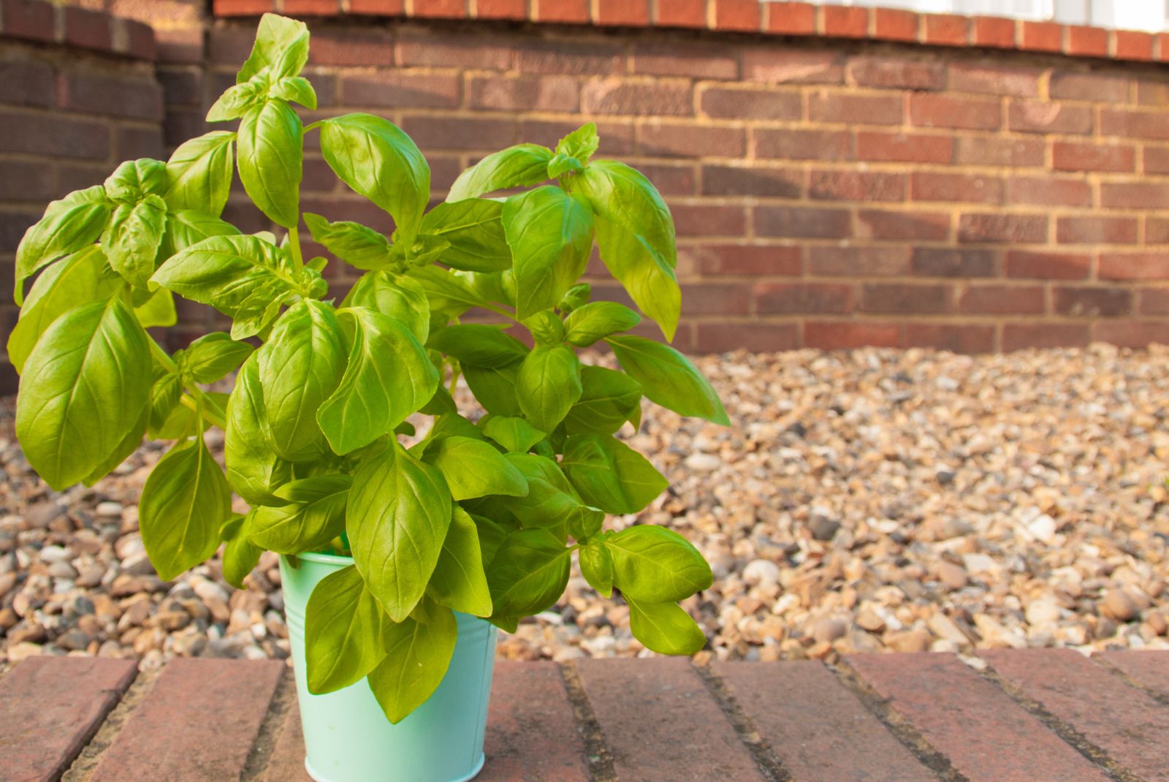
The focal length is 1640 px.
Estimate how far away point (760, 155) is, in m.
3.164
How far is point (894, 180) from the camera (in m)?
3.245
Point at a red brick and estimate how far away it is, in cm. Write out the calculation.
Pixel: (400, 90)
Edges: (342, 88), (459, 91)
Size in pixels = √((459 − 342)² + (91 − 88)²) = 117 px
True size ≈ 21.5 cm
Distance from the camera = focal length × true size / size in pixels = 1640 × 21.5 / 117 = 301.4 cm
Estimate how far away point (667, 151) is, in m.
3.115
